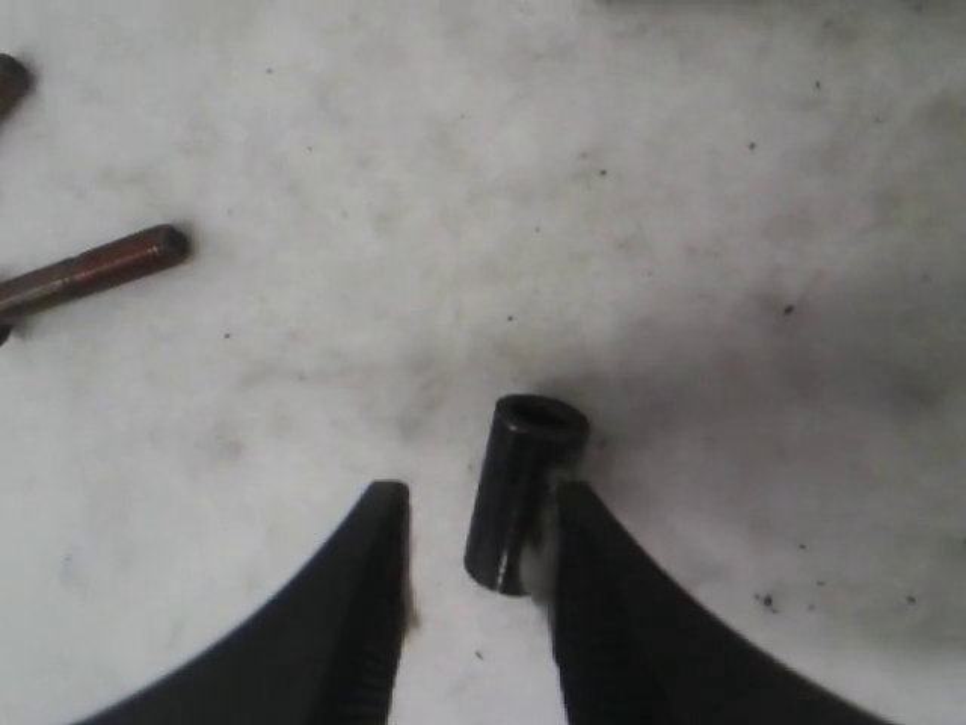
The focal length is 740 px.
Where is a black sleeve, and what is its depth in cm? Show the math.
Location: (521, 491)
Edge pixels: (503, 594), (547, 398)
Size in the image = √((547 - 503)² + (594 - 398)²) = 201 px
Physical size ≈ 3.7 cm
Depth = focal length × physical size / size in the image = 740 × 3.7 / 201 = 13.6 cm
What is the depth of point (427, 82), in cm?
13.8
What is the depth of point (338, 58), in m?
0.14
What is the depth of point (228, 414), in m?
0.17
